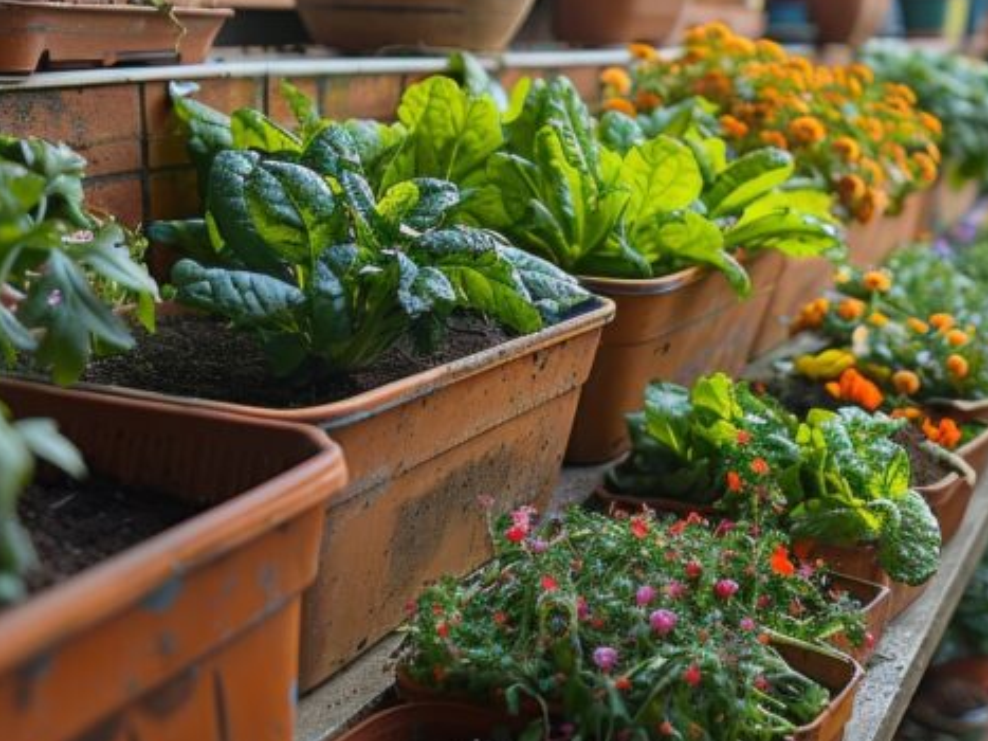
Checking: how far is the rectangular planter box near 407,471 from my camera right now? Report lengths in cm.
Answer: 109.4 centimetres
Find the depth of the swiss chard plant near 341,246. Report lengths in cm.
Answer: 107.5 centimetres
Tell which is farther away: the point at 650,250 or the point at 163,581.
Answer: the point at 650,250
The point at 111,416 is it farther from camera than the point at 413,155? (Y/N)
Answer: N
